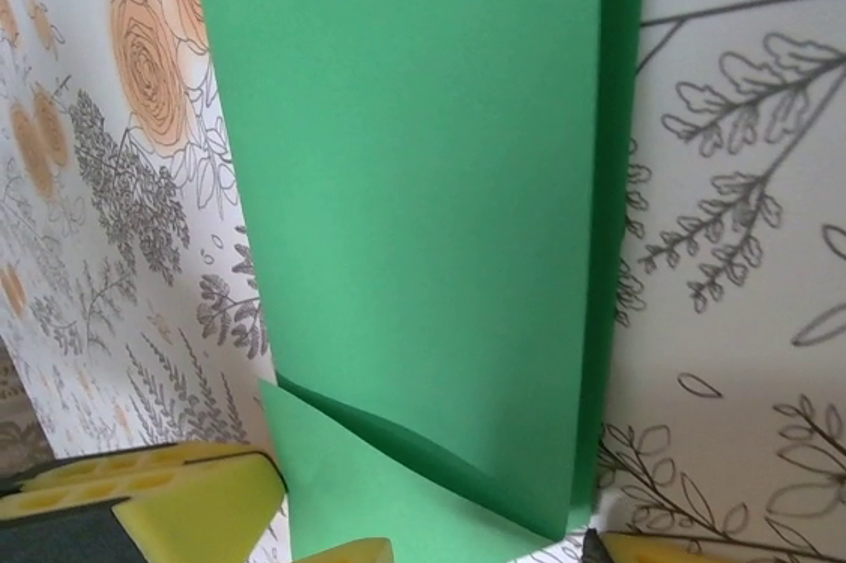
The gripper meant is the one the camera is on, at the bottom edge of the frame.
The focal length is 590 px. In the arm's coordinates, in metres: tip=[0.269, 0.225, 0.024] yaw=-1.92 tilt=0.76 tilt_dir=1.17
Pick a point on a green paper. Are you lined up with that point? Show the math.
Green paper: at (429, 126)
Going straight down, the gripper lands at: (528, 531)
Gap right in the picture ≈ -0.019 m
Gap up in the picture ≈ 0.064 m
Picture right, in the arm's axes = (cos(yaw), sin(yaw)) = (cos(-1.92), sin(-1.92)) = (-0.342, -0.940)
Picture up, in the arm's axes = (-sin(yaw), cos(yaw)) = (0.940, -0.342)
Move = gap right · picture right + gap up · picture up = -0.019 · (-0.342, -0.940) + 0.064 · (0.940, -0.342) = (0.067, -0.004) m
Target = tip + move = (0.269, 0.225) + (0.067, -0.004) = (0.336, 0.221) m
Distance to move = √(0.067² + (-0.004)²) = 0.067 m
Lined up (within 0.02 m)? 0.067 ≥ 0.02, so no
